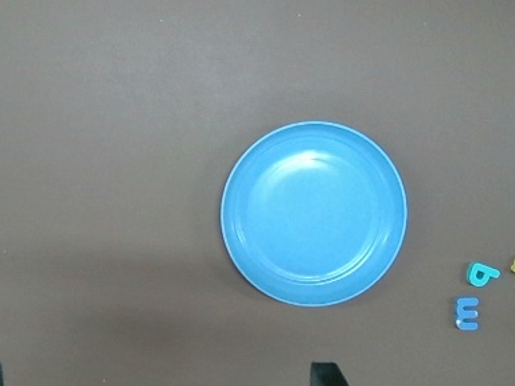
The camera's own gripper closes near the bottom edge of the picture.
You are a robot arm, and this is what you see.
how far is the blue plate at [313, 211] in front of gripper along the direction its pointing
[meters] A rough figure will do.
0.40 m
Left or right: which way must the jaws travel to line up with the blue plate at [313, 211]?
right
